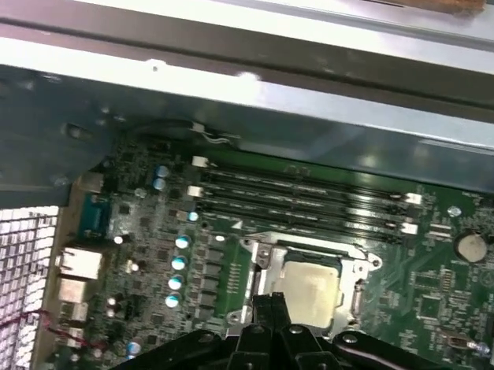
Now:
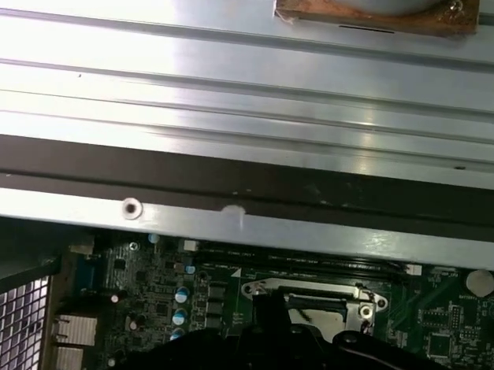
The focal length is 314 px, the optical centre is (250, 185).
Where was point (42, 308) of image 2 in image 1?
[51, 237]
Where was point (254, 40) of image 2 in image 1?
[267, 6]
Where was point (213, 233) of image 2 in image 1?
[229, 95]
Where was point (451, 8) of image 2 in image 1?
out of view
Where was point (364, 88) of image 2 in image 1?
hidden
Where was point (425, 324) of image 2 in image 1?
[417, 286]
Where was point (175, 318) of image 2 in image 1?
[175, 263]
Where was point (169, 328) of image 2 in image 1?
[168, 274]
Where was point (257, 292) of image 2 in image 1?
[256, 243]
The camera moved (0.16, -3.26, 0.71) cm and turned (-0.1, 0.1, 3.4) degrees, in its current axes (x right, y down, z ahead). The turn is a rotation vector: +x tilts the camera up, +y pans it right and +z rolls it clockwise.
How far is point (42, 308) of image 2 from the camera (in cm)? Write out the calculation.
Same point in image 1: (51, 237)
Lens distortion: small
Corrected for the turn = (51, 237) rotated by (0.1, -0.1, -3.4) degrees = (54, 248)
Shift in y = 248 - 308 = -60 px
Pixels from centre = 248 - 185 = 63 px
Depth = (focal length · move down - pixels from centre · move ahead) / shift = (314 · (-3.26) - 63 · 0.71) / (-60) = (-1023.64 - 44.73) / (-60) = -1068.37 / (-60) = 17.8 cm
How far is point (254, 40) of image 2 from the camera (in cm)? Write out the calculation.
Same point in image 1: (267, 6)
Lens distortion: small
Corrected for the turn = (267, 6) rotated by (0.1, -0.1, -3.4) degrees = (256, 5)
Shift in y = 5 - 40 = -35 px
Pixels from centre = 5 - 185 = -180 px
Depth = (focal length · move down - pixels from centre · move ahead) / shift = (314 · (-3.26) - (-180) · 0.71) / (-35) = (-1023.64 - (-127.8)) / (-35) = -895.84 / (-35) = 25.6 cm
